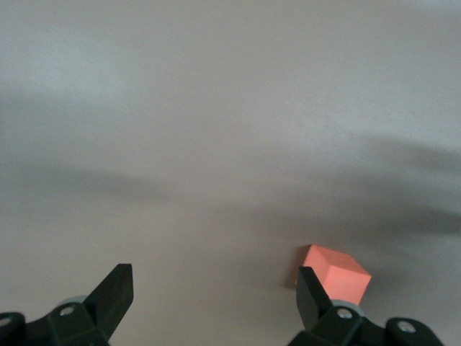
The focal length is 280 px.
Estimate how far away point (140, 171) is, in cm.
35.3
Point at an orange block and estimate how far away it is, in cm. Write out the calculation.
Location: (344, 280)
Edge pixels: (303, 263), (366, 287)
Size in the image = √((366 − 303)² + (287 − 263)²) = 67 px
True size ≈ 8.2 cm
Distance = focal length × true size / size in the image = 280 × 8.2 / 67 = 34.3 cm
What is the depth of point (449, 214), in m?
0.398
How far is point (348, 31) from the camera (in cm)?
33.8
